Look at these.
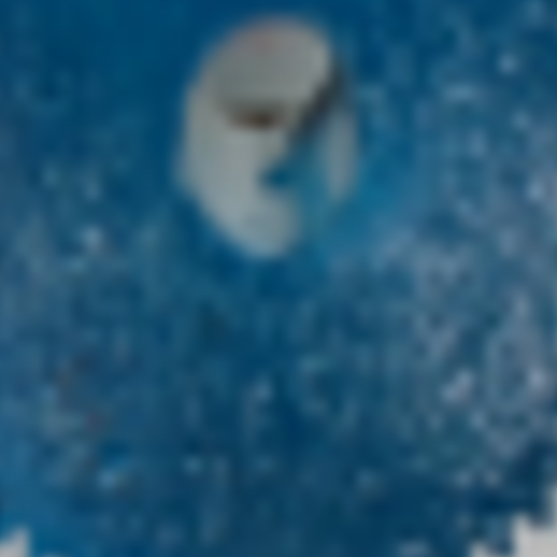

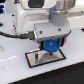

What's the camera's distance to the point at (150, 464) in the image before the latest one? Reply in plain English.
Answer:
It's roughly 5.0 inches from the lens.
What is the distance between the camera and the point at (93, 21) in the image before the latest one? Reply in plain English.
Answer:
4.1 inches or so.
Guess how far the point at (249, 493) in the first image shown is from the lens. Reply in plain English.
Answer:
Estimated at 5.1 inches.
